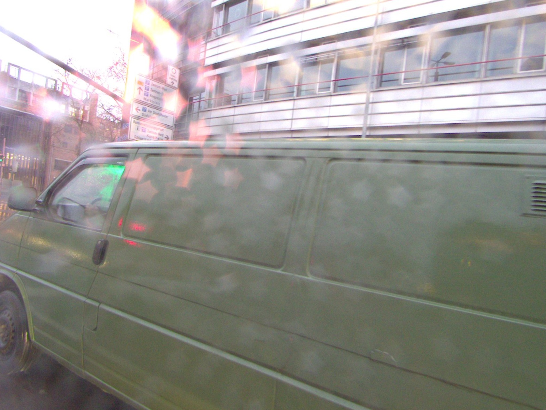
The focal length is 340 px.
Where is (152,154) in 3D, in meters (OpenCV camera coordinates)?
(-0.77, -0.31, 2.13)

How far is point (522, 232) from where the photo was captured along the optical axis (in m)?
1.21

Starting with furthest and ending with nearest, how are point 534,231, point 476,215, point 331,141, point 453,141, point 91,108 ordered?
point 91,108
point 331,141
point 453,141
point 476,215
point 534,231

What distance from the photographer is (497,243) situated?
111 cm

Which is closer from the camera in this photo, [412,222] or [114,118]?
[412,222]

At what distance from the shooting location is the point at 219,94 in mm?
1843

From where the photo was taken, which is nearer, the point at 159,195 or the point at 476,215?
the point at 476,215

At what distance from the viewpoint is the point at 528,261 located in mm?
1047

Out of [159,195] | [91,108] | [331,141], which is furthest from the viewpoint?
[91,108]

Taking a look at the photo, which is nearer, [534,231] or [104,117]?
[534,231]

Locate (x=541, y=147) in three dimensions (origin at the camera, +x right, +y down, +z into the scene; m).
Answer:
(0.92, -0.19, 1.20)

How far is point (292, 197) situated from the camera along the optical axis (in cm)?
144

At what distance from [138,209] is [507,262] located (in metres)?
1.84

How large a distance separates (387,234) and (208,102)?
1.23 meters

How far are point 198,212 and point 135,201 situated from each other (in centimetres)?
60

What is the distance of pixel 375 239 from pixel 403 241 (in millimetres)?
160

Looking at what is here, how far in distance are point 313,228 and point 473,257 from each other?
0.55 metres

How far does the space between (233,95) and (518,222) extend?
1377 mm

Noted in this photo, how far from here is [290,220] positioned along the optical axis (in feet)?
4.64

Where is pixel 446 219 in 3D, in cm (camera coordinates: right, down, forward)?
(59, 5, 118)

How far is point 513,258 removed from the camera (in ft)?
3.55

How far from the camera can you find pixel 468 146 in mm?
1310

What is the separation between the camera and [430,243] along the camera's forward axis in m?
1.18
